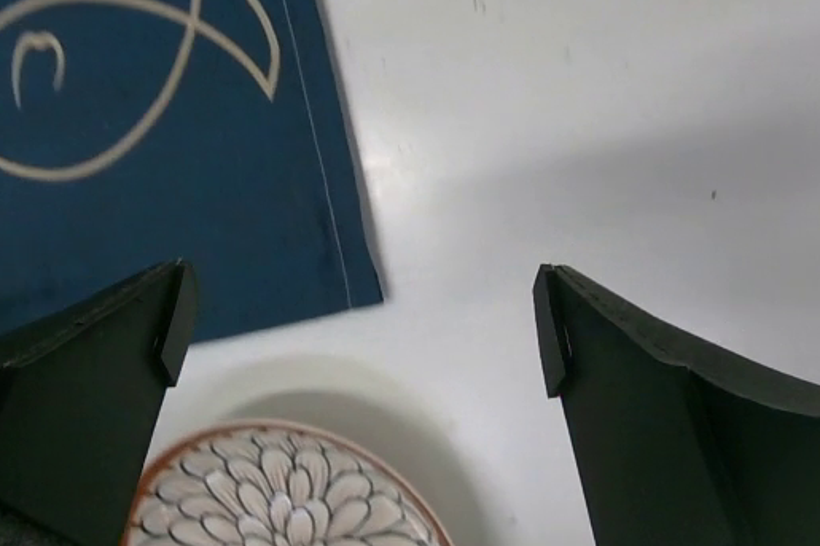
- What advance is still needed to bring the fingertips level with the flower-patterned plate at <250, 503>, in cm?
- 1.4 centimetres more.
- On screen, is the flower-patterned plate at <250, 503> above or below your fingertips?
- In the picture, the flower-patterned plate at <250, 503> is below the fingertips.
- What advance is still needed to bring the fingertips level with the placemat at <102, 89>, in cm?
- 19.8 centimetres more.
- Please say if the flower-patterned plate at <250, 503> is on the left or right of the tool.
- The flower-patterned plate at <250, 503>? left.
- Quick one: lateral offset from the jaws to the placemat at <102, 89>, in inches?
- Should be 6.3 inches left.
